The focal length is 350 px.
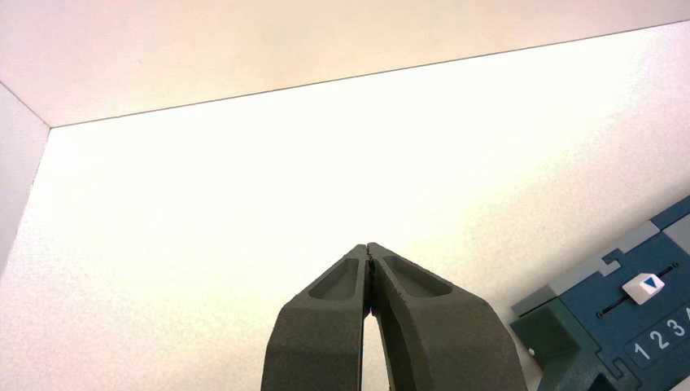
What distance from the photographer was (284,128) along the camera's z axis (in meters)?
0.45

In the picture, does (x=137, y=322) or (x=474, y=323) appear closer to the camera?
(x=474, y=323)

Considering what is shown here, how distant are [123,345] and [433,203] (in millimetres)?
336

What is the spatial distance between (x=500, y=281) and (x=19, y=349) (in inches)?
18.22

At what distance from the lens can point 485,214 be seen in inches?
14.49

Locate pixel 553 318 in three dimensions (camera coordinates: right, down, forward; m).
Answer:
(0.142, 0.082, 0.237)

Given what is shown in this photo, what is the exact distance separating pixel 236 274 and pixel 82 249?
0.18 meters

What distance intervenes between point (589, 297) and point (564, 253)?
4.48 inches

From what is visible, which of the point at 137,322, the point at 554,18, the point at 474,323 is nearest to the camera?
the point at 474,323

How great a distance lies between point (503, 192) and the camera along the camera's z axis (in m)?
0.38

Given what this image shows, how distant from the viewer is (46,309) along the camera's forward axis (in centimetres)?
35.2

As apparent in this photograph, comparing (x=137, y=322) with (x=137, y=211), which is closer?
(x=137, y=322)

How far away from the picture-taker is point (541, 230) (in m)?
0.35

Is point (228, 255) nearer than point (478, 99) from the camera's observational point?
Yes

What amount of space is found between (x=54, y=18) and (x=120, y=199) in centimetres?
19.9

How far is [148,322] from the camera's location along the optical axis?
33.8cm

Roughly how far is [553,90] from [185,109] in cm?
48.3

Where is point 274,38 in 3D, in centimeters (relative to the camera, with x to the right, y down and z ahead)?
(-8.3, -18.9, 41.9)

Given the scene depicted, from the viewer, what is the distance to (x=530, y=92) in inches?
17.59

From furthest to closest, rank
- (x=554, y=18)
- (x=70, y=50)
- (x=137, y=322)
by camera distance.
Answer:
(x=554, y=18) > (x=70, y=50) > (x=137, y=322)

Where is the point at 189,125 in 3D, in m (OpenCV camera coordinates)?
(-0.202, -0.093, 0.462)

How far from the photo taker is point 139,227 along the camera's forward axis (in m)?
0.39

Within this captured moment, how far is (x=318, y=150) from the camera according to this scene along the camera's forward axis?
0.42 meters
